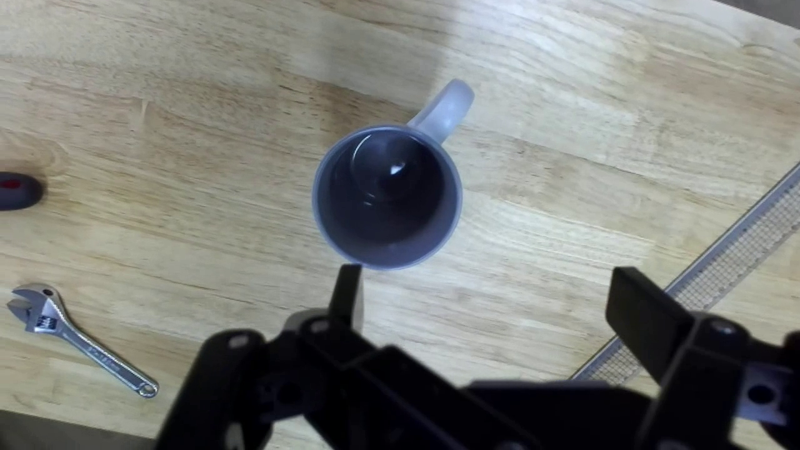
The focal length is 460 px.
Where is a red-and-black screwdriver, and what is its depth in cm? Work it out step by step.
Location: (19, 192)
Edges: (22, 174), (22, 208)
Size in the image = 208 − 174 = 34 px
Real size ≈ 2.7 cm
Depth = focal length × real size ÷ size in the image = 460 × 2.7 ÷ 34 = 36.5 cm
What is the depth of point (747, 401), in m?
0.114
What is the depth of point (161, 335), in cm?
42.2
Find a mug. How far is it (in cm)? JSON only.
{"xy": [388, 234], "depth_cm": 32.1}
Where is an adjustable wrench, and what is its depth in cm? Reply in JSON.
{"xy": [94, 350], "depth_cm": 41.7}
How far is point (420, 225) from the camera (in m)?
0.313
